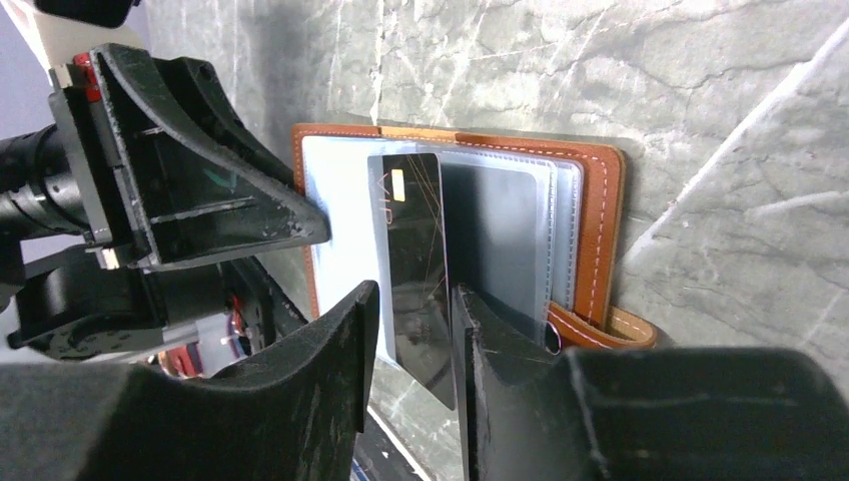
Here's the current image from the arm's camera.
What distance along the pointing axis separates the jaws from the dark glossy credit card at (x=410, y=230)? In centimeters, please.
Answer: Close to 1.7 centimeters.
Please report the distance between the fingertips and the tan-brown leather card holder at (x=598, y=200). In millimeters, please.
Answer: Something like 69 millimeters.
